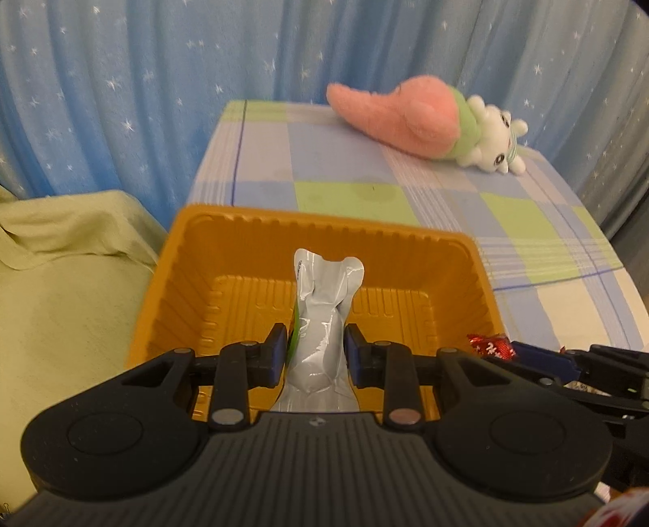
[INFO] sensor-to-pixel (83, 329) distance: 523mm
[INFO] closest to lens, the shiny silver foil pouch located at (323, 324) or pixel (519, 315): the shiny silver foil pouch located at (323, 324)
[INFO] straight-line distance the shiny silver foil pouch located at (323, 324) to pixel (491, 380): 82mm
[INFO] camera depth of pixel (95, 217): 558mm
